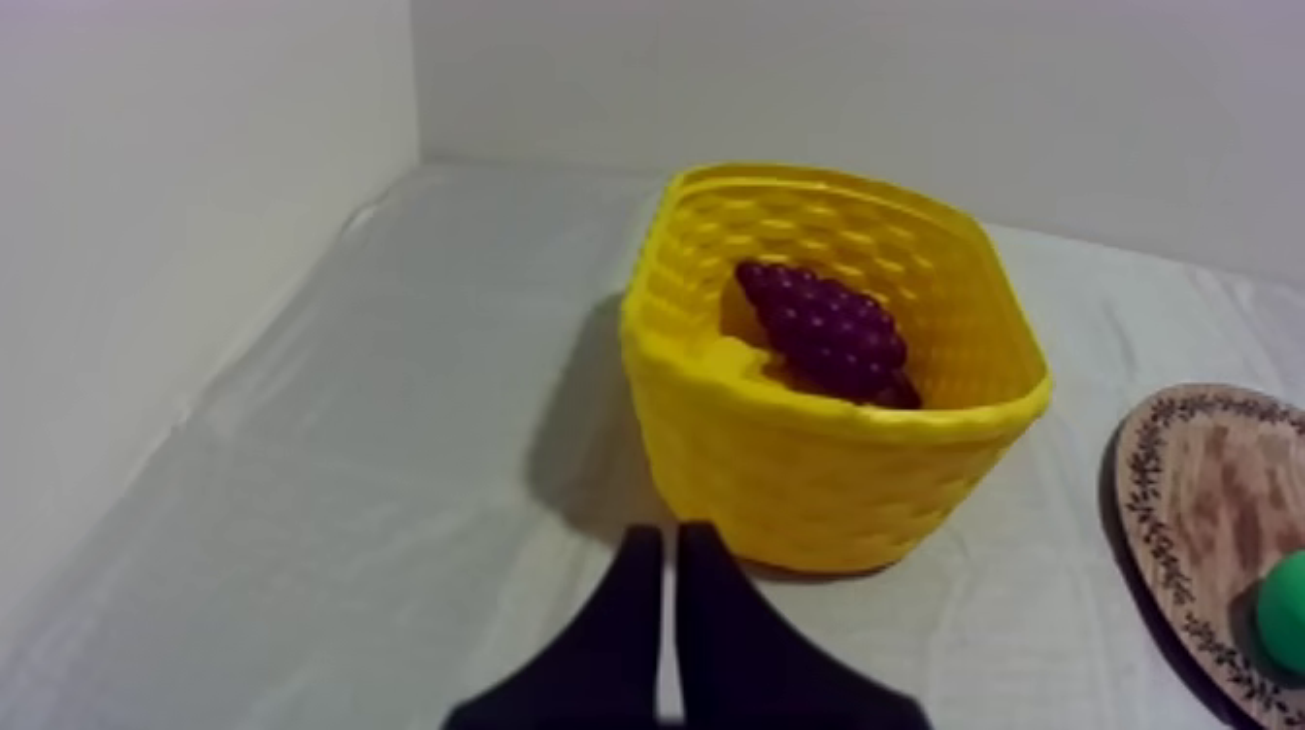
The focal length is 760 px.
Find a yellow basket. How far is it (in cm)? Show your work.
Position in the image: (822, 478)
Edge pixels: (624, 301), (1011, 440)
Size in the image = √((1011 - 624)² + (440 - 301)²) = 411 px
Physical size ≈ 16.9 cm
Depth = focal length · physical size / size in the image = 760 · 16.9 / 411 = 31.3 cm
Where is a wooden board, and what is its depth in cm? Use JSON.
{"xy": [1212, 437], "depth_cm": 38.9}
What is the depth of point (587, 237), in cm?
59.0
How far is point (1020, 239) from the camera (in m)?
0.614
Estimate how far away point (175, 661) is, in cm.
28.3
